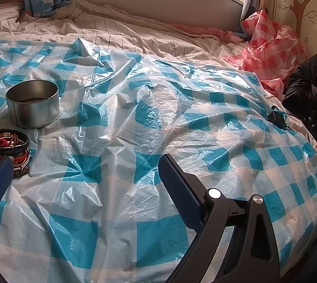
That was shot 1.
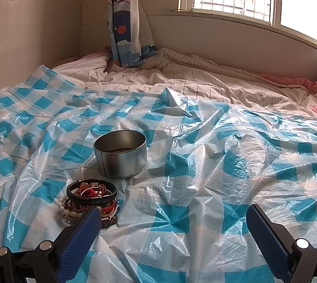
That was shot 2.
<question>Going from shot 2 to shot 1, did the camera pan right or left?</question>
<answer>Right.</answer>
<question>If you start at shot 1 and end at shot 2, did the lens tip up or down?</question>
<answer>Up.</answer>
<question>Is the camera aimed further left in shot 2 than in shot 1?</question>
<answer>Yes.</answer>
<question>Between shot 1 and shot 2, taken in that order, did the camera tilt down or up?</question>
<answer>Up.</answer>
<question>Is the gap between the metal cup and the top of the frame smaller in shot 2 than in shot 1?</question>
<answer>No.</answer>
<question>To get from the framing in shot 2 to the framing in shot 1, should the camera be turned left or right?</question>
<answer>Right.</answer>
